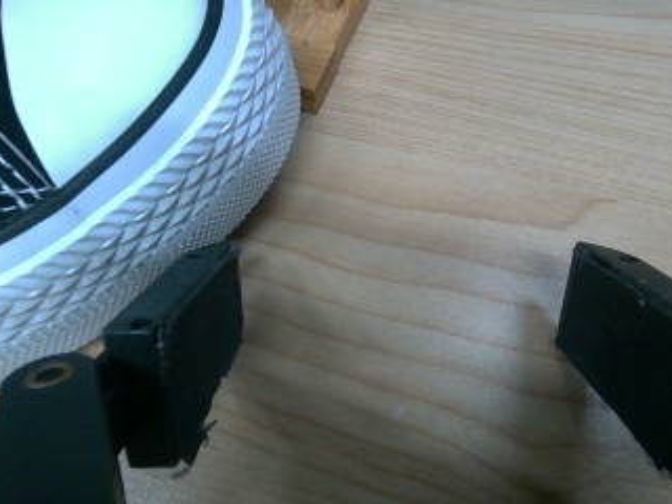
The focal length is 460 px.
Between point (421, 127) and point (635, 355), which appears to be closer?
point (635, 355)

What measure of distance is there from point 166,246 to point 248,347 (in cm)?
3.4

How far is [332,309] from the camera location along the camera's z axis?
0.345 feet

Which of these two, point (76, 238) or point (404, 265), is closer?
point (76, 238)

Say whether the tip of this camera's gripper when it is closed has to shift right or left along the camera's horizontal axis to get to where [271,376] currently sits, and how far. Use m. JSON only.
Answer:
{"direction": "left", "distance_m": 0.027}

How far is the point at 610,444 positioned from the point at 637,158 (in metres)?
0.079

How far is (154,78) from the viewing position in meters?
0.081

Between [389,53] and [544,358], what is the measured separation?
0.104 metres

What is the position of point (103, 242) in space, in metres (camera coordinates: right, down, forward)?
(-0.038, -0.002, 0.076)

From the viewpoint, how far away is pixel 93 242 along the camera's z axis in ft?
0.246

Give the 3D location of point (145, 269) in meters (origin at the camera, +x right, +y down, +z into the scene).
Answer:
(-0.032, 0.003, 0.077)

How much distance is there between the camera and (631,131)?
12.8cm

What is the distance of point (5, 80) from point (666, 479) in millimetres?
139

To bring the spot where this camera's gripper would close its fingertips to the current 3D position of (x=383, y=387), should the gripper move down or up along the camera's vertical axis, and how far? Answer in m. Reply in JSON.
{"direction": "down", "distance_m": 0.020}

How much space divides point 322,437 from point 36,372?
0.177 feet

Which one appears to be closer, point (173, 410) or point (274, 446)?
point (173, 410)

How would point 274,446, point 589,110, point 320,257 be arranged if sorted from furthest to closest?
point 589,110 > point 320,257 > point 274,446

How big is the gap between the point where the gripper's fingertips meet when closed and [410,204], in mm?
23

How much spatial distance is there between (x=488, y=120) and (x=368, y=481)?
0.333 feet

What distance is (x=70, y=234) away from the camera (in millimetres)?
74

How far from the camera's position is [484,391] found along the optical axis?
3.75 inches

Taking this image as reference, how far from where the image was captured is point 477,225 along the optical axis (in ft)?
0.377

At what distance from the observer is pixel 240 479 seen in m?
0.089

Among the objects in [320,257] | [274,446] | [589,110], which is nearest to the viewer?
[274,446]

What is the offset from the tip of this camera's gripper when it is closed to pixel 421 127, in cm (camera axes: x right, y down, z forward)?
(1.1, -4.5, 1.9)

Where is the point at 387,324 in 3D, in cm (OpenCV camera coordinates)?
(1.2, 1.6, 10.3)

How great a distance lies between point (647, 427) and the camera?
0.211 ft
